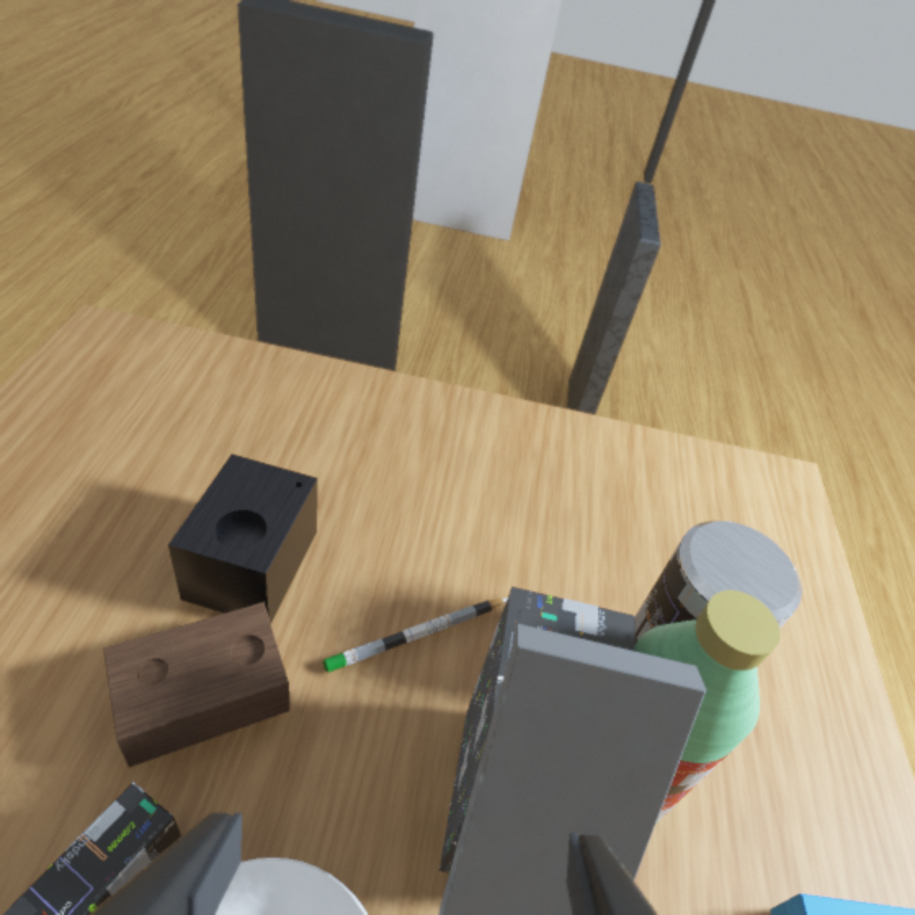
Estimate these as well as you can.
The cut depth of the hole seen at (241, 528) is 1.1 centimeters.
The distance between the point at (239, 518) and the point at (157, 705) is 11.6 centimeters.
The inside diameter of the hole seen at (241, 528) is 3.0 centimeters.
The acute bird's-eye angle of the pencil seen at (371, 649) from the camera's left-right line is 27 deg.
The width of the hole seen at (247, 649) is 1.9 centimeters.
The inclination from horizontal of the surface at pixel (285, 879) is 62 deg.
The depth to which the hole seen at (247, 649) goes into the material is 0.5 centimeters.
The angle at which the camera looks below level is 44 deg.
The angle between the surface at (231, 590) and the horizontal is 90 deg.
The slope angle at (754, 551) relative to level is 0 deg.
